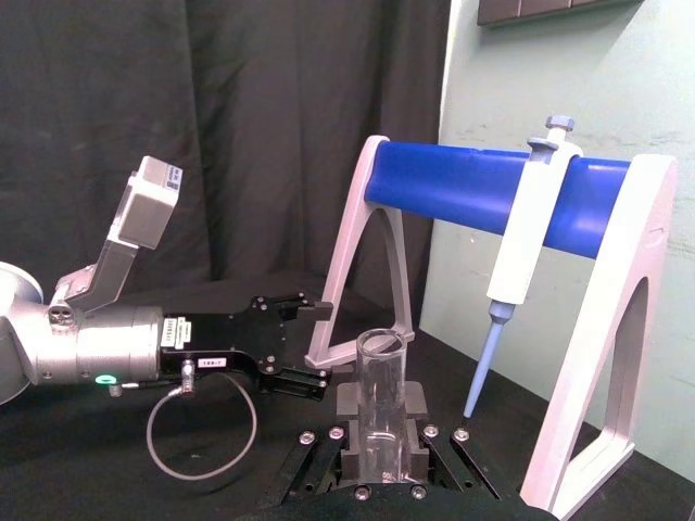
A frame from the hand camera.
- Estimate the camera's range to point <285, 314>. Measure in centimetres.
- 40.0 centimetres
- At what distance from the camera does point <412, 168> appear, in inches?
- 17.2 inches
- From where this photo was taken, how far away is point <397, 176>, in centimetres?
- 45.1 centimetres
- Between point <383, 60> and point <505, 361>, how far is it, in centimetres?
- 66.5 centimetres
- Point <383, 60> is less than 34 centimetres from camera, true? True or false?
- false
